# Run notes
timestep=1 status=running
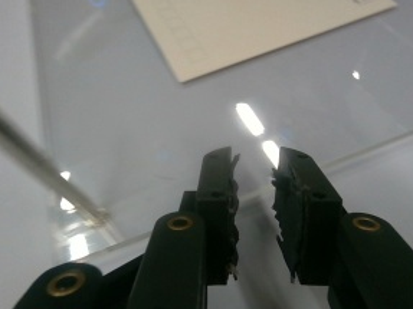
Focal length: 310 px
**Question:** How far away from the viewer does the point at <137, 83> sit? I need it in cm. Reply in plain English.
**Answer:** Depth: 16.7 centimeters.

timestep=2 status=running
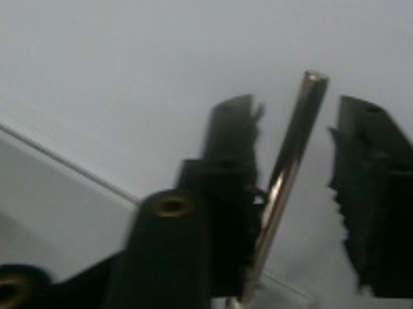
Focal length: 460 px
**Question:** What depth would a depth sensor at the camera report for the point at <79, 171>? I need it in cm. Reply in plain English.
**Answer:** It's roughly 17.5 centimeters from the lens.

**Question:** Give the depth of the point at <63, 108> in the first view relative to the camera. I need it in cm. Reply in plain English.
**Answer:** Its depth is about 16.0 centimeters.

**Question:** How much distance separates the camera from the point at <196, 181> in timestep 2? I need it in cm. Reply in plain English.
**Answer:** Depth: 8.1 centimeters.

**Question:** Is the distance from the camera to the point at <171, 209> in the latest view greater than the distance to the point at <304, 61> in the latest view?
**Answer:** no

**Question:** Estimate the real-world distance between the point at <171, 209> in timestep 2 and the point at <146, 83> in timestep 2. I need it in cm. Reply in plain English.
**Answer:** approx 11.9 centimeters

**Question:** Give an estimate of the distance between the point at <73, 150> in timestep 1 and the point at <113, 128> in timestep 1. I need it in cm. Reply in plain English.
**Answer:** My estimate is 2.0 centimeters.

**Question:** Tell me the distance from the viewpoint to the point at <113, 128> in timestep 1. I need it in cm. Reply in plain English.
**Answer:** The point at <113, 128> in timestep 1 sits about 15.3 centimeters away.

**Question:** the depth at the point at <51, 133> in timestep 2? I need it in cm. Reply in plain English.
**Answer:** It's 18.6 centimeters away.

